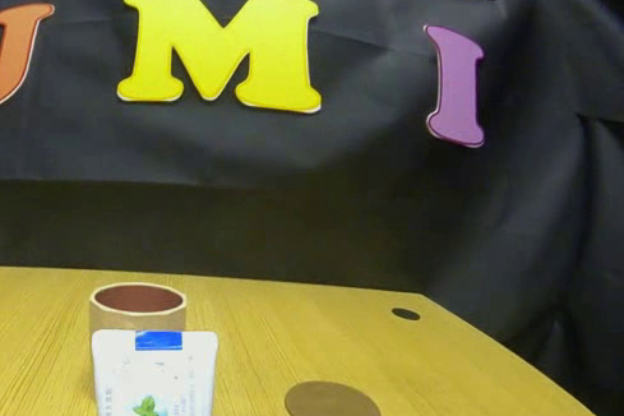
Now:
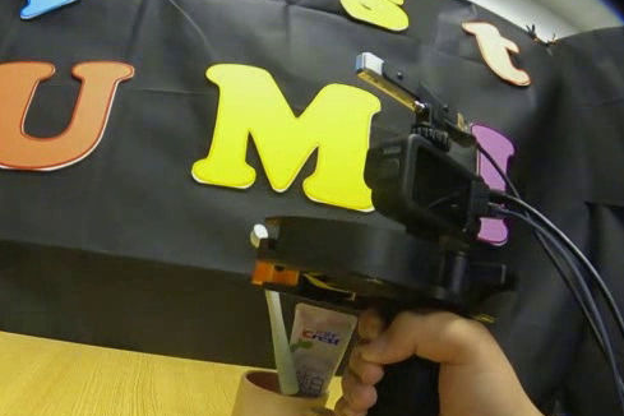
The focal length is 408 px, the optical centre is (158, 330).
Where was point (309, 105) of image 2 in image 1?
[236, 14]
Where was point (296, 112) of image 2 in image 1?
[222, 23]
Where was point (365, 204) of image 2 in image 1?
[308, 105]
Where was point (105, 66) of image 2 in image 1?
[25, 9]
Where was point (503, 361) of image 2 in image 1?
moved
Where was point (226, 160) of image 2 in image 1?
[151, 75]
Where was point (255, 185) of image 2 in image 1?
[184, 96]
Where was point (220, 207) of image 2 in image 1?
[149, 121]
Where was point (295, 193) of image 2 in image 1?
[228, 100]
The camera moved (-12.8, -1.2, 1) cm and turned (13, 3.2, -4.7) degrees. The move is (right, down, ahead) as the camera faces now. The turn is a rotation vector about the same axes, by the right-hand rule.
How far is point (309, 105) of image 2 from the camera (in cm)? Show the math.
Same point in image 1: (236, 14)
Lens distortion: too large to triangulate
Estimated depth ≈ 61.7 cm
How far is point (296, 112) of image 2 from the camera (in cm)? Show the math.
Same point in image 1: (222, 23)
Lens distortion: too large to triangulate
Estimated depth ≈ 62.2 cm
